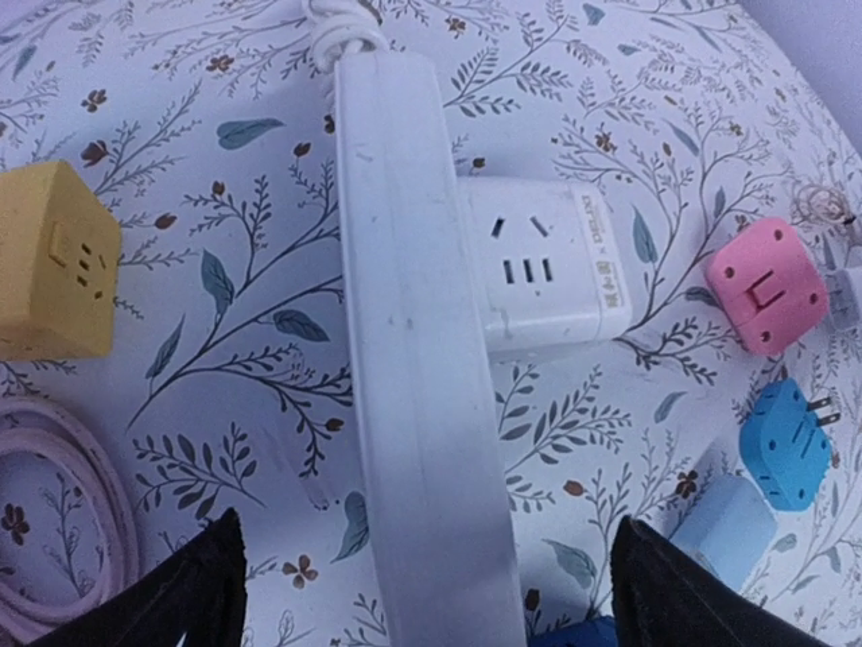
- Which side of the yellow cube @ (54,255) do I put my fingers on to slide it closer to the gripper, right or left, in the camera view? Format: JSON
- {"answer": "left"}
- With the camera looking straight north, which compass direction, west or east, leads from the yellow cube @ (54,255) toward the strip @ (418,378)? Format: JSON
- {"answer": "east"}
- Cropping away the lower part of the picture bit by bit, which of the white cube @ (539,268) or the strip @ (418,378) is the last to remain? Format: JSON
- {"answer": "the white cube"}
